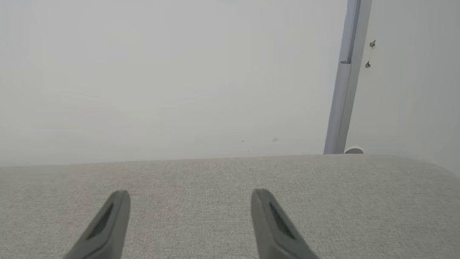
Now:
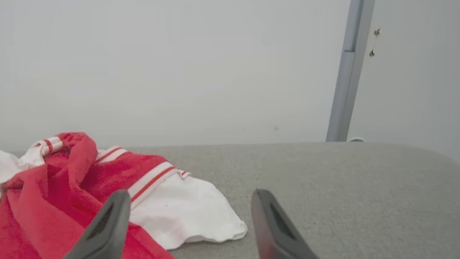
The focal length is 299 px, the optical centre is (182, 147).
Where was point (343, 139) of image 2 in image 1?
[341, 151]
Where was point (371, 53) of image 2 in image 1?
[367, 64]
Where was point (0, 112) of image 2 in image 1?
[1, 127]
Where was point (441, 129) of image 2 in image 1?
[438, 137]
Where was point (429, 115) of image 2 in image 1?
[426, 123]
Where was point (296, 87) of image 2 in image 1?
[293, 99]
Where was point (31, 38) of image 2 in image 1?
[32, 54]
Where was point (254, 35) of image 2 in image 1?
[252, 49]
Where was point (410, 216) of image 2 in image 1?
[407, 232]
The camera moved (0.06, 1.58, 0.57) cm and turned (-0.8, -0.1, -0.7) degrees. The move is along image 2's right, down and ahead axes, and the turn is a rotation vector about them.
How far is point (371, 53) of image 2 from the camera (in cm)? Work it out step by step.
In image 1: (367, 64)
Lens distortion: small
With the camera's turn undone = (367, 64) rotated by (0.8, 0.1, 0.7) degrees = (369, 62)
Disparity in y = 62 - 53 = 9 px, too small to triangulate
Depth by eye ≈ 57.0 cm
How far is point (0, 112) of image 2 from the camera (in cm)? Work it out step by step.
In image 1: (1, 127)
Lens distortion: small
With the camera's turn undone = (1, 127) rotated by (0.8, 0.1, 0.7) degrees = (2, 121)
Disparity in y = 121 - 112 = 9 px, too small to triangulate
Depth by eye ≈ 60.5 cm
